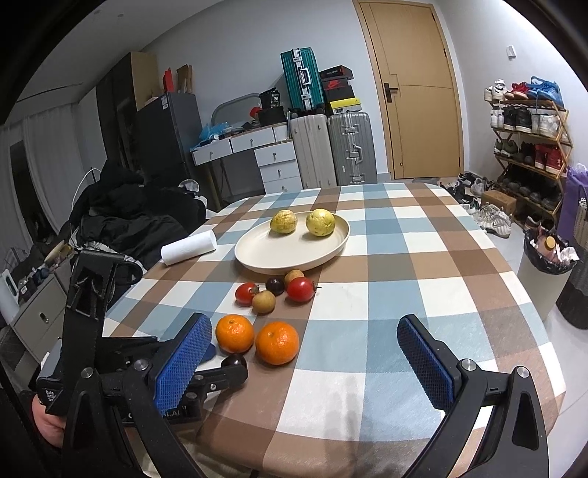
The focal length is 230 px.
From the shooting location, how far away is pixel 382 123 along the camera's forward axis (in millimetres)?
2299

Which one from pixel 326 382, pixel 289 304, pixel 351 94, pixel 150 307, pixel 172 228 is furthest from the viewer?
pixel 351 94

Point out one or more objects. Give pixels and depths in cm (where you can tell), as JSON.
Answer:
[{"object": "bin", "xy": [544, 272]}, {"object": "white paper roll", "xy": [188, 247], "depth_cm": 44.2}]

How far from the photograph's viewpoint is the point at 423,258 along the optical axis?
30.9 centimetres

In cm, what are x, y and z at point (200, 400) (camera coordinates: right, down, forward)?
(-6.6, 9.2, 10.9)

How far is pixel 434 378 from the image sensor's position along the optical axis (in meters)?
0.07

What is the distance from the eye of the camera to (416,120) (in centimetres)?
221.0

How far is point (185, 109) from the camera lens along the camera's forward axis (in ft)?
6.54

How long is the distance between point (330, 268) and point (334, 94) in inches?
84.11

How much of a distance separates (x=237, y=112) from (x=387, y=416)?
9.451 ft

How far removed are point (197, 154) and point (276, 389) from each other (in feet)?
7.98

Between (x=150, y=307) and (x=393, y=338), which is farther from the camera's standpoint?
(x=150, y=307)

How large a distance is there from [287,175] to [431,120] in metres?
2.02

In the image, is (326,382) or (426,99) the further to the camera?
(426,99)

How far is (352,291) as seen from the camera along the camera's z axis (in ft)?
0.93

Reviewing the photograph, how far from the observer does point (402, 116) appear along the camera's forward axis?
86.99 inches

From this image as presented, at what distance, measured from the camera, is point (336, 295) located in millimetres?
282

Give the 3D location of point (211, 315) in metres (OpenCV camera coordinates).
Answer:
(-0.131, 0.085, 0.289)
